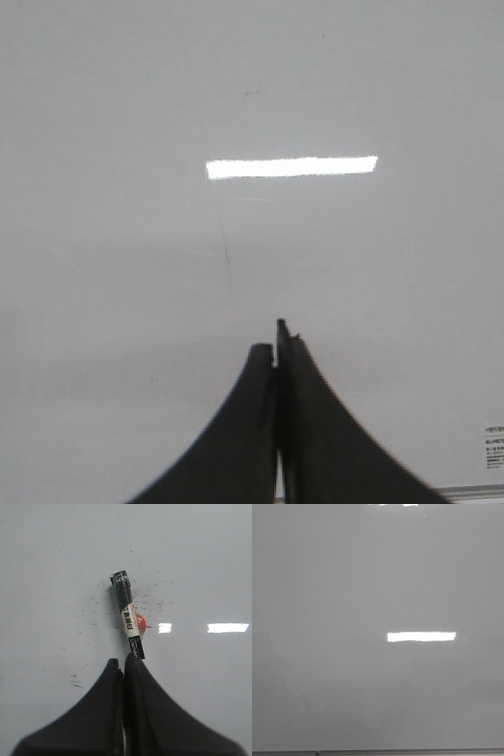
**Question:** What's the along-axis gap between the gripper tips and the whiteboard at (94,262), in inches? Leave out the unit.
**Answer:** 7.3

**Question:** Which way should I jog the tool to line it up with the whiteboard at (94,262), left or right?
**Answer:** left

